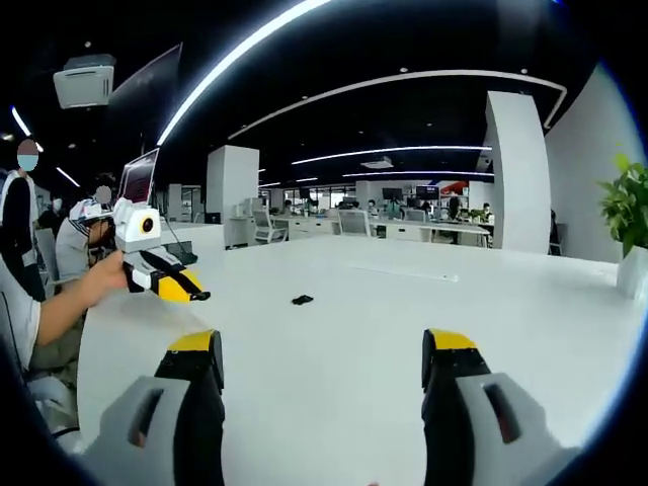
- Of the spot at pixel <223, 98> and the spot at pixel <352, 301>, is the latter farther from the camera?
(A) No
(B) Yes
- (A) No
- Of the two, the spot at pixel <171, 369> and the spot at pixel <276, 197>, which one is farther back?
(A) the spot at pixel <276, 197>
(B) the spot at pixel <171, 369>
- (A) the spot at pixel <276, 197>
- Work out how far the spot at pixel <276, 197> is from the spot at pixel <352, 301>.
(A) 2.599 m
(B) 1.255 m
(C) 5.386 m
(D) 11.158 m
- (C) 5.386 m
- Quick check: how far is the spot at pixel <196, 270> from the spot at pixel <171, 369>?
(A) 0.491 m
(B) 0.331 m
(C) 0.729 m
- (A) 0.491 m
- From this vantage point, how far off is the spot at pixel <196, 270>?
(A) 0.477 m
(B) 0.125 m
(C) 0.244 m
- (A) 0.477 m
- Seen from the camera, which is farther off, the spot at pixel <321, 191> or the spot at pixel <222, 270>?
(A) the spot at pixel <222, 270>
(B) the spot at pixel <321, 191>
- (B) the spot at pixel <321, 191>
